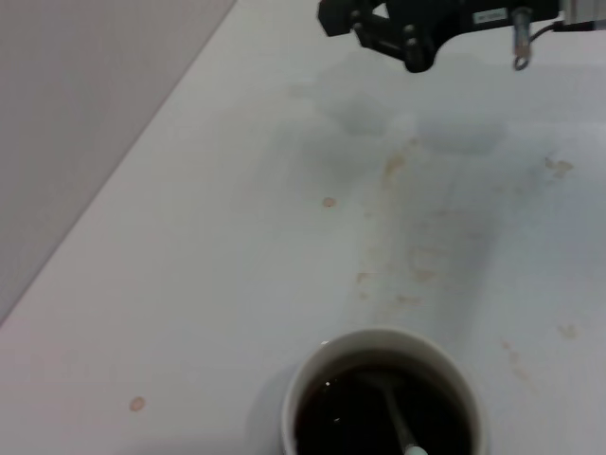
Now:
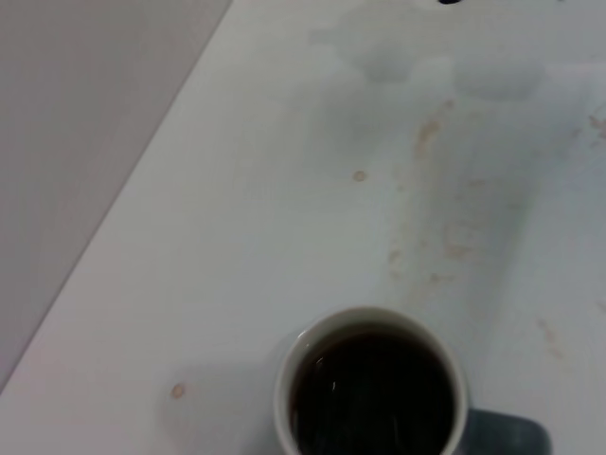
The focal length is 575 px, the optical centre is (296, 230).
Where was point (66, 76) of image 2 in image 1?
[47, 85]
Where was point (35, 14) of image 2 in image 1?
[24, 21]
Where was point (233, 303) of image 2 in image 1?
[198, 321]
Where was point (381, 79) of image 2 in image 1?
[351, 117]
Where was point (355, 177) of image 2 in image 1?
[325, 204]
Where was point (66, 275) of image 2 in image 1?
[25, 289]
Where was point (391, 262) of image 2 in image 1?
[359, 283]
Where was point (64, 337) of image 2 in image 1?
[17, 352]
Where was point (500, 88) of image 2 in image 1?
[462, 130]
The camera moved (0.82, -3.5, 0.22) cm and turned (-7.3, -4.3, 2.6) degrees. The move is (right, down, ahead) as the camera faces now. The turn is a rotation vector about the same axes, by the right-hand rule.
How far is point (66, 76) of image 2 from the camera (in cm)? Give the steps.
In image 1: (47, 85)
Lens distortion: small
With the camera's turn undone = (47, 85) rotated by (7.3, 4.3, -2.6) degrees = (80, 21)
Disparity in y = 21 - 76 = -55 px
Pixels from centre = 21 - 230 = -209 px
Depth = (focal length · move down - pixels from centre · move ahead) / disparity = (575 · (-3.5) - (-209) · 0.22) / (-55) = (-2012.5 - (-45.98)) / (-55) = -1966.52 / (-55) = 35.8 cm
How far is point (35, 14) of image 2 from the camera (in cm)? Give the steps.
In image 1: (24, 21)
Lens distortion: small
With the camera's turn undone = (24, 21) rotated by (7.3, 4.3, -2.6) degrees = (51, -45)
Disparity in y = -45 - 14 = -59 px
Pixels from centre = -45 - 230 = -275 px
Depth = (focal length · move down - pixels from centre · move ahead) / disparity = (575 · (-3.5) - (-275) · 0.22) / (-59) = (-2012.5 - (-60.5)) / (-59) = -1952 / (-59) = 33.1 cm
